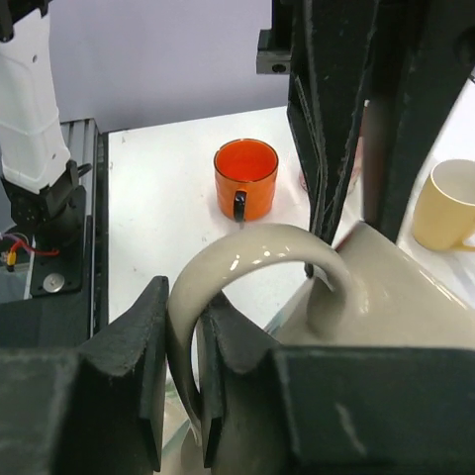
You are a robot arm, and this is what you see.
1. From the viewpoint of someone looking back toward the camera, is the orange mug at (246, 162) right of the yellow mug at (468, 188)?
Yes
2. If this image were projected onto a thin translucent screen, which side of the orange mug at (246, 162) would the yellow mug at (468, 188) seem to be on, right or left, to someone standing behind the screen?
Left
